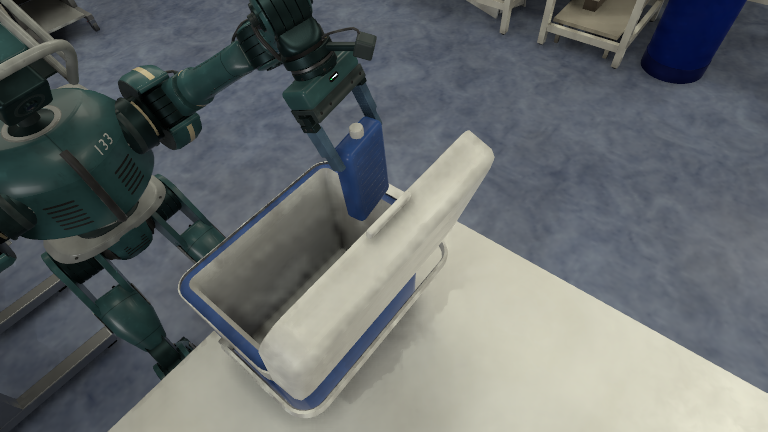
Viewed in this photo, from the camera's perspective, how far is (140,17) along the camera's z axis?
133.16 inches

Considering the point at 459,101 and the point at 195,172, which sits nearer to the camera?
the point at 195,172

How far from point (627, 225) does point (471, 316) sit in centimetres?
134.3

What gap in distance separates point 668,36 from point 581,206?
120.3 centimetres

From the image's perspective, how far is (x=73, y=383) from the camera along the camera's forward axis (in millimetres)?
1658

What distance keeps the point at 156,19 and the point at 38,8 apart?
2.757 feet

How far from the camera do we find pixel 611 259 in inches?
72.99

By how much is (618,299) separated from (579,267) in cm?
18.8

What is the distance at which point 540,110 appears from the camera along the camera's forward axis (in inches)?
96.85

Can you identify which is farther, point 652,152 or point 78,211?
point 652,152

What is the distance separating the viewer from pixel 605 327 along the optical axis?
36.81 inches

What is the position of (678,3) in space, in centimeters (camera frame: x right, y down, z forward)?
(154.2, -111.3, 229.7)

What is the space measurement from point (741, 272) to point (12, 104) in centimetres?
234.2

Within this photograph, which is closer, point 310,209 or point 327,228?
point 310,209

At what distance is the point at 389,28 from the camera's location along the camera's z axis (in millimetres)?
3081

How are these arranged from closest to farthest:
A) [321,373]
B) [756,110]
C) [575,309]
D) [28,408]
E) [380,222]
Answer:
[380,222], [321,373], [575,309], [28,408], [756,110]

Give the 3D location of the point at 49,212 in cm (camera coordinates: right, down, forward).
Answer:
(-61.5, -0.6, 80.6)

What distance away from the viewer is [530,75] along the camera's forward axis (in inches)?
104.76

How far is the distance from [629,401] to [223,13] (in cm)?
357.3

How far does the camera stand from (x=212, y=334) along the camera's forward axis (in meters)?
0.98

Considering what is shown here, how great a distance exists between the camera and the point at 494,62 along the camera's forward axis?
2763 mm

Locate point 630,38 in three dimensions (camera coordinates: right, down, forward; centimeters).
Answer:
(140.9, -101.4, 250.7)

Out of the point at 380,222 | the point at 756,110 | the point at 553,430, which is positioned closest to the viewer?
the point at 380,222
